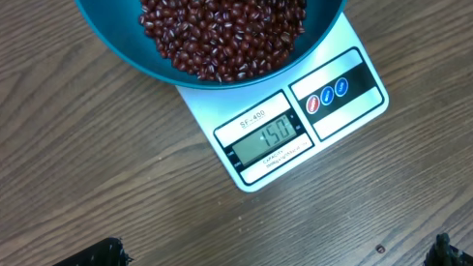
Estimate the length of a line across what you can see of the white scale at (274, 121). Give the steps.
Real size ~ 15.2 cm
Opposite edges: (210, 142), (364, 50)
Size in pixels = sqrt((364 - 210)**2 + (142 - 50)**2) = 179 px
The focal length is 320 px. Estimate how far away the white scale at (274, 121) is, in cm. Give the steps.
Depth = focal length * real size / size in pixels = 320 * 15.2 / 179 = 27.2 cm
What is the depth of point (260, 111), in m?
0.26
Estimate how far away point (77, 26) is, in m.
0.27
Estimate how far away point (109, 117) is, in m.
0.27
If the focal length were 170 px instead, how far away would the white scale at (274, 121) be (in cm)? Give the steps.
Depth = focal length * real size / size in pixels = 170 * 15.2 / 179 = 14.4 cm
